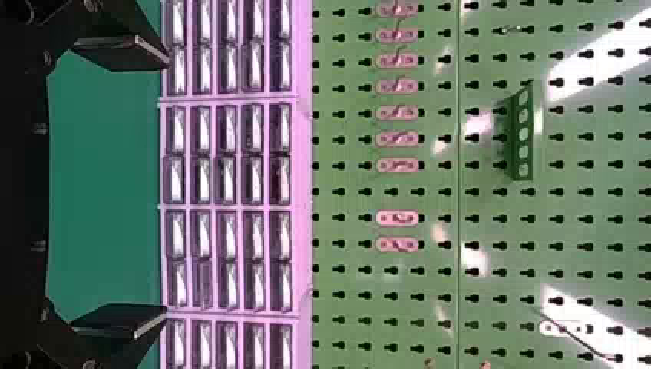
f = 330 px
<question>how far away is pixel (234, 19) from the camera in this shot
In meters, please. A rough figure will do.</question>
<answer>0.50 m or so.</answer>
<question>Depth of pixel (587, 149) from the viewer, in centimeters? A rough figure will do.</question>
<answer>Somewhere near 59 cm.</answer>
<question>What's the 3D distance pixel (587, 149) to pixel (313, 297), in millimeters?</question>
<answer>Best guess: 571 mm.</answer>
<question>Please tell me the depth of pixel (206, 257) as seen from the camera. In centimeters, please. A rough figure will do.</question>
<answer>Looks like 51 cm.</answer>
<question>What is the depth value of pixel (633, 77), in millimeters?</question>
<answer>Roughly 582 mm from the viewpoint.</answer>
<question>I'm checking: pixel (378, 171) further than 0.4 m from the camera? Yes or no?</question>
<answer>Yes</answer>
